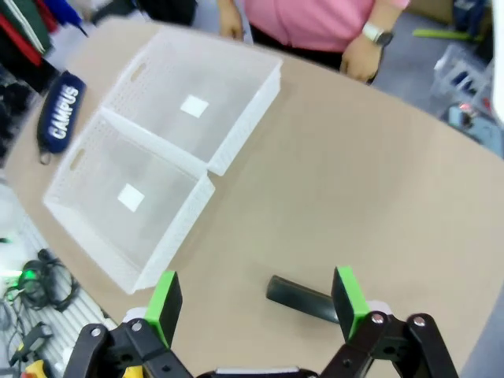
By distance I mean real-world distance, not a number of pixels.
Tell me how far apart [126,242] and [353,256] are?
37.8 cm

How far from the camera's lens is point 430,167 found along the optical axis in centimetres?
39.7

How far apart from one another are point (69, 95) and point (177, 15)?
4.687ft

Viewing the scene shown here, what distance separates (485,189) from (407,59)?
4.865ft

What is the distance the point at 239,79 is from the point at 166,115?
159mm

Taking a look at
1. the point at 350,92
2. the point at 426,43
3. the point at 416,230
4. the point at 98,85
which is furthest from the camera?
the point at 426,43

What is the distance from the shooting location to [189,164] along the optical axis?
0.435 metres

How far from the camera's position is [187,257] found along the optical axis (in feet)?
1.454

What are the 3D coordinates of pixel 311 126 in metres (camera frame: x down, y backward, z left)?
(-0.113, -0.459, -0.097)

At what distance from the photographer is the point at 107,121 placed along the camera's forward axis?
1.660ft

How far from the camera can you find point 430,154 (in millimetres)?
401

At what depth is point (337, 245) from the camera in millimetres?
399

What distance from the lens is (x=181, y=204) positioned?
1.535ft

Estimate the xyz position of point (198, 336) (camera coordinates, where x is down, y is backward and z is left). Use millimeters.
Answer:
(222, -403, 85)

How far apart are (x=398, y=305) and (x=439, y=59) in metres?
1.765

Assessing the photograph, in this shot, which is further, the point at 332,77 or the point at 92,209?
the point at 92,209

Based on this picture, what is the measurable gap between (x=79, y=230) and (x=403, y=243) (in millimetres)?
538

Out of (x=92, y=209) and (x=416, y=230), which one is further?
(x=92, y=209)

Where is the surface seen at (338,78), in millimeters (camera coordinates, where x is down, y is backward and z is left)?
(-210, -473, -157)

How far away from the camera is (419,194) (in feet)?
1.279

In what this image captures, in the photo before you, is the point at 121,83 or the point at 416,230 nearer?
the point at 416,230

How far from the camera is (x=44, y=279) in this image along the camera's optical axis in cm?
63.1

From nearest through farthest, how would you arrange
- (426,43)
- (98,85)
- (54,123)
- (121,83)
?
(121,83)
(54,123)
(98,85)
(426,43)
